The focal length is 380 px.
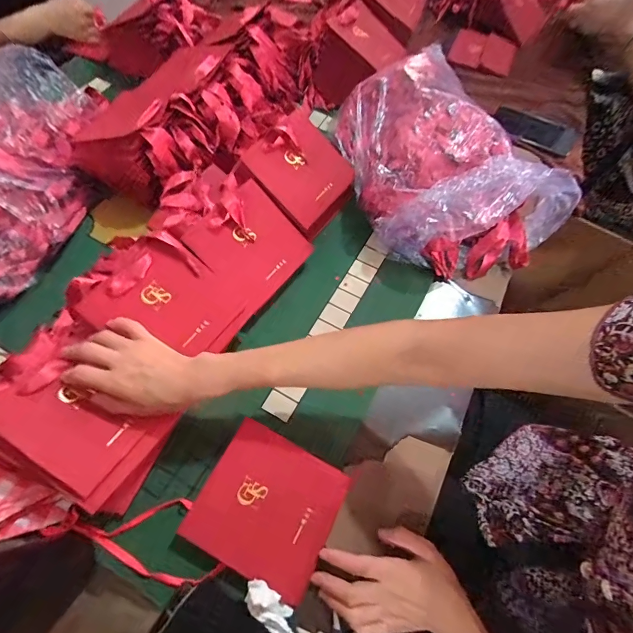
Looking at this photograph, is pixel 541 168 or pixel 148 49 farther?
pixel 148 49

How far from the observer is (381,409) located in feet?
1.69

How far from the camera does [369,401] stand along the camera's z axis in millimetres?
516

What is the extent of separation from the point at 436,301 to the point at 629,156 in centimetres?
61.5

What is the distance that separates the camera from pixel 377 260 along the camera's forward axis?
24.04 inches

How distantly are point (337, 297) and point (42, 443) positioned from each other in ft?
1.31

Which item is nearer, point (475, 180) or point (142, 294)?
point (142, 294)

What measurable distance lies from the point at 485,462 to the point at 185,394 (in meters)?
0.43

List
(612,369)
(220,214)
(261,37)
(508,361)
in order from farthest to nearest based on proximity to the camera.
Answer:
(261,37)
(220,214)
(508,361)
(612,369)

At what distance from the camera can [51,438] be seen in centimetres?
39.0

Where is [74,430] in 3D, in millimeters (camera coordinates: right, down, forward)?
(-256, 121, 402)

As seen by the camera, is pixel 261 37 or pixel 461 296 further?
pixel 261 37

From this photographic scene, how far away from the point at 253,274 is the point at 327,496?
0.988ft

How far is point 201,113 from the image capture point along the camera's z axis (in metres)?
0.60

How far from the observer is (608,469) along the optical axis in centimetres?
48.4

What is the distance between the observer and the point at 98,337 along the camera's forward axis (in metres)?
0.43

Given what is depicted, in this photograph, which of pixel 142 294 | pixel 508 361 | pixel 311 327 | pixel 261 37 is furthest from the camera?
pixel 261 37

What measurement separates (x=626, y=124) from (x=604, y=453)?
30.06 inches

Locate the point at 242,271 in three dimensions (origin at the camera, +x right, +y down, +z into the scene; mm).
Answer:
(-102, -63, 524)

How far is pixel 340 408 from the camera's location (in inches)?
20.30

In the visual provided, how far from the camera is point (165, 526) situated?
0.47 meters

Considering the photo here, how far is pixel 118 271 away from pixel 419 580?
0.49 m

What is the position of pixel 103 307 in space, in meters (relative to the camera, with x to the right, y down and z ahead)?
(-0.250, -0.011, 0.447)
